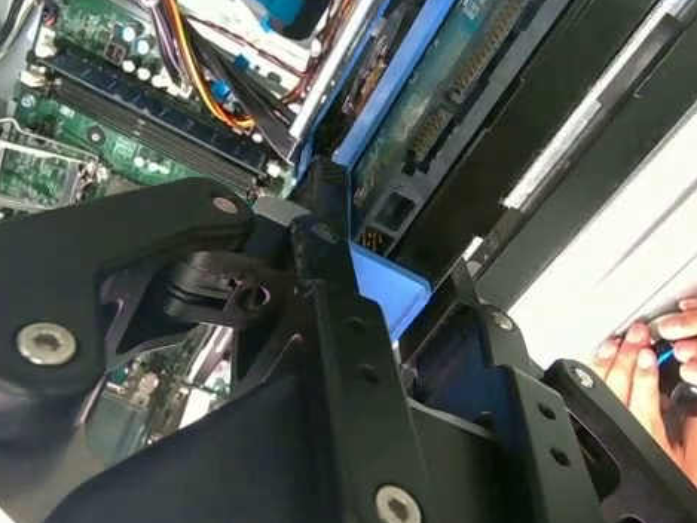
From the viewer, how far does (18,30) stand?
0.33 m

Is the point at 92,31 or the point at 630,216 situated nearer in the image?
the point at 92,31

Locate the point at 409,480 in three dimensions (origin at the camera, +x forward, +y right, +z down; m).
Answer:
(0.067, 0.007, 0.025)

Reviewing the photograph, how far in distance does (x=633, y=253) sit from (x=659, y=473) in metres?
0.36

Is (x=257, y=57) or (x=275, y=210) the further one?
(x=257, y=57)

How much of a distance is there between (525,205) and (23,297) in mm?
178

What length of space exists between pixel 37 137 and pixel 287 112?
0.576 feet

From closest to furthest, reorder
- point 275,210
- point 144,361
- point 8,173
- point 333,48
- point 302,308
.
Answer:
point 302,308
point 275,210
point 333,48
point 8,173
point 144,361

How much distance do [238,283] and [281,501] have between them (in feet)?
0.16

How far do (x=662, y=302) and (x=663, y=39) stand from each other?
0.31 metres

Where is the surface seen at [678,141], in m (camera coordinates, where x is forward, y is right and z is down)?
(0.376, 0.211, -0.076)

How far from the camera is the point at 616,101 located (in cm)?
19.1

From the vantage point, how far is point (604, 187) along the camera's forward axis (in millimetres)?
202

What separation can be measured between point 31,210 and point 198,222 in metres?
0.34

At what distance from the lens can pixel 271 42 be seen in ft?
0.94

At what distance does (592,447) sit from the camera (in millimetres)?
108

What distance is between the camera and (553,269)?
43.1cm

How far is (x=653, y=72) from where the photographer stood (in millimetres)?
181

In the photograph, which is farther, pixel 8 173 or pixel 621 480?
pixel 8 173

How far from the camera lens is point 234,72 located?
0.952 ft

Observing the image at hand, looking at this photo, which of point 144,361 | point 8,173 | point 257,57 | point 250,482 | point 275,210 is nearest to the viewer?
point 250,482

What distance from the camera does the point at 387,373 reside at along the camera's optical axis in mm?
82

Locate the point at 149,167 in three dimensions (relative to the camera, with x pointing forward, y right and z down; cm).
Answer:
(36.9, -12.6, -6.0)
